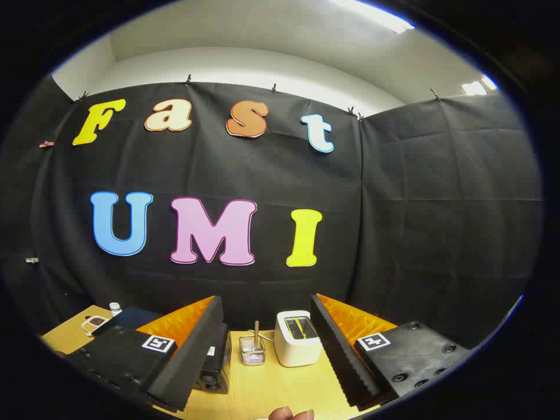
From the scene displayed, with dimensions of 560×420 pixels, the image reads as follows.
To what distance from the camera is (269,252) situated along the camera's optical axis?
0.807 m

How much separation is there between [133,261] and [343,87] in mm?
2178

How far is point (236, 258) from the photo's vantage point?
0.757 metres

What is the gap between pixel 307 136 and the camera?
928 mm

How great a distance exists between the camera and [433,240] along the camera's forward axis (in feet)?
2.150

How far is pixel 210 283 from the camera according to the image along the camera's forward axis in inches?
27.95

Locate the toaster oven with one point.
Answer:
(213, 364)

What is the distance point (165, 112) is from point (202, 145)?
31.6 cm

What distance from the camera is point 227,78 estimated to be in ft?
2.811

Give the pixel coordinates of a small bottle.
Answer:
[115, 309]

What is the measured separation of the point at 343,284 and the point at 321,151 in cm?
83.2

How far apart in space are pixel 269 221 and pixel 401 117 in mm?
1026

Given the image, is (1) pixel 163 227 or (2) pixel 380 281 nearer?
(1) pixel 163 227

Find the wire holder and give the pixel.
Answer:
[252, 351]

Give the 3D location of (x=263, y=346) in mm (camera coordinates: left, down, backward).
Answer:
(43, 490, -449)

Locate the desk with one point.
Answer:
(264, 388)

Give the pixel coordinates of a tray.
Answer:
(95, 322)

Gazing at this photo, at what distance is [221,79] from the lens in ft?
2.761

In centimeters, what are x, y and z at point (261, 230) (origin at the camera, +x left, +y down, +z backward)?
(8.0, 10.0, -80.2)

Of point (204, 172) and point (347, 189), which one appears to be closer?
point (204, 172)

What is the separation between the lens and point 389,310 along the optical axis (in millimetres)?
734

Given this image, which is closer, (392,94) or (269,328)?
(269,328)
